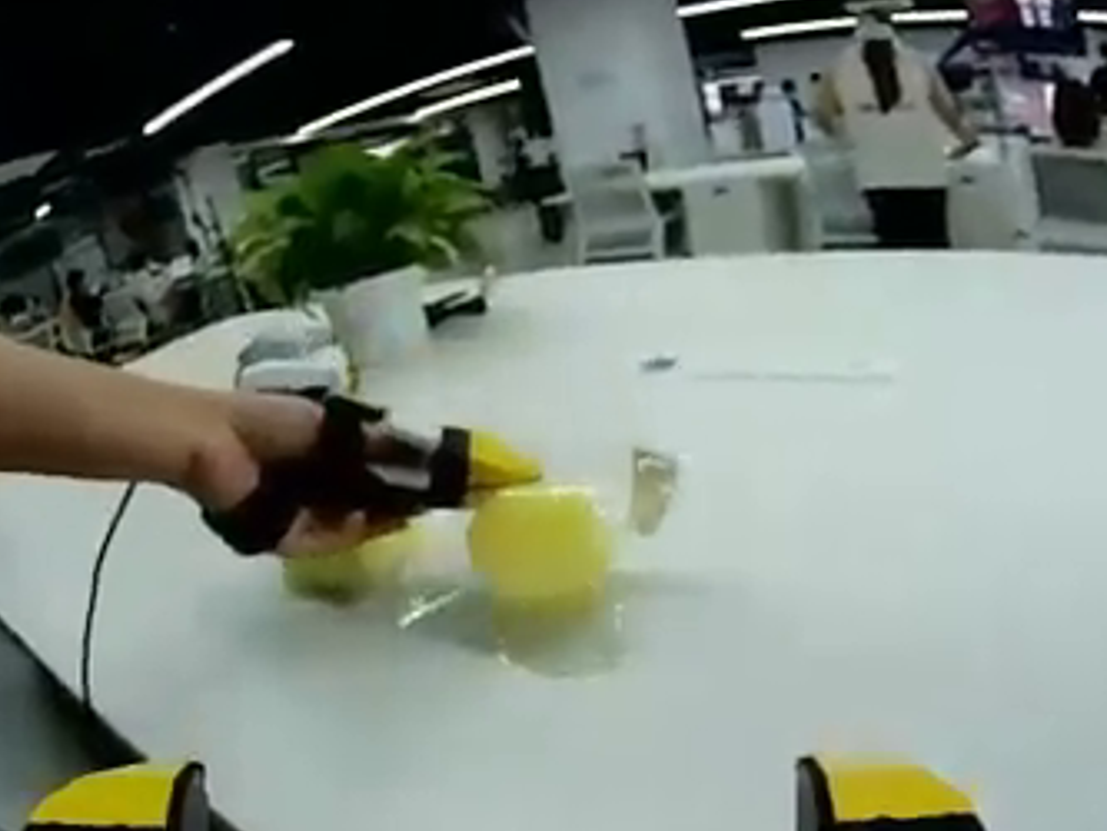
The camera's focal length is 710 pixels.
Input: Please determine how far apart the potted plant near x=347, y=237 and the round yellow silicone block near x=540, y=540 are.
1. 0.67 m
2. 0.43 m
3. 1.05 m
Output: 1. 0.67 m
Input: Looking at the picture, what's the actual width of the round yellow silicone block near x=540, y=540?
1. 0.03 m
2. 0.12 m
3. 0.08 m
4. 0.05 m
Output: 3. 0.08 m
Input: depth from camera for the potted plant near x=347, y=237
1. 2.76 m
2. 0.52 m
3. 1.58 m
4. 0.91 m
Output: 4. 0.91 m
